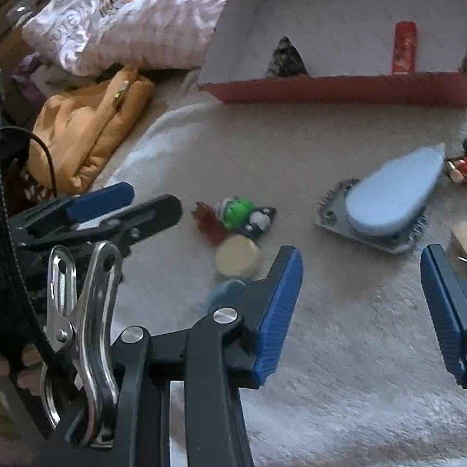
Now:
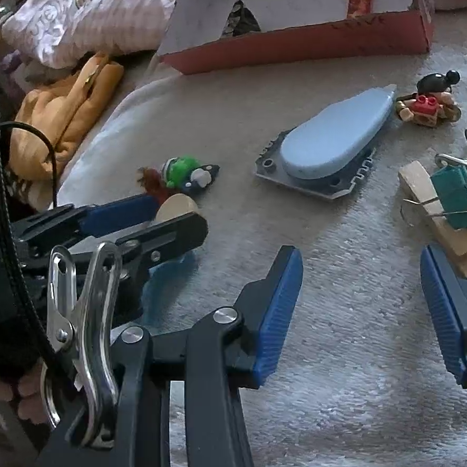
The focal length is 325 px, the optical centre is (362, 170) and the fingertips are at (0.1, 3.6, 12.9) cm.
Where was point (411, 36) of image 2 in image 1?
[457, 94]
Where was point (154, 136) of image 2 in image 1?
[197, 166]
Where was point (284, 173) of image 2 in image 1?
[348, 226]
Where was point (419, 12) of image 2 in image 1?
out of view
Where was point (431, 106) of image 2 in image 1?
out of view
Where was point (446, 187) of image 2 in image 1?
out of view
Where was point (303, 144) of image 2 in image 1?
[367, 203]
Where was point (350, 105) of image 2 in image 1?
[406, 164]
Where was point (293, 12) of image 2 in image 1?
[338, 54]
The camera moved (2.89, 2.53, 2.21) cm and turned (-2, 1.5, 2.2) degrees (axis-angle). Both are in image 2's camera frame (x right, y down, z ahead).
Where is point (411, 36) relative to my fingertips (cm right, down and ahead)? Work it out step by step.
Match in image 1: (457, 94)
Lens distortion: too large to triangulate
Depth by eye ≈ 21.6 cm
Right of the camera ≈ 3.5 cm
Down from the camera ≈ -9.6 cm
Offset = (right, down, depth) - fingertips = (3.5, -9.6, 21.6) - (0.1, 3.6, 12.9) = (3.4, -13.2, 8.7) cm
Between the fingers? no
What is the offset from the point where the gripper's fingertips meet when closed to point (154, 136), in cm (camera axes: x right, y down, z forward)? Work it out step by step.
Match in image 1: (197, 166)
Lens distortion: too large to triangulate
Depth by eye ≈ 26.1 cm
Right of the camera ≈ -19.8 cm
Down from the camera ≈ -3.2 cm
Offset = (right, down, depth) - fingertips = (-19.8, -3.2, 26.1) - (0.1, 3.6, 12.9) = (-19.9, -6.8, 13.2) cm
Between the fingers? no
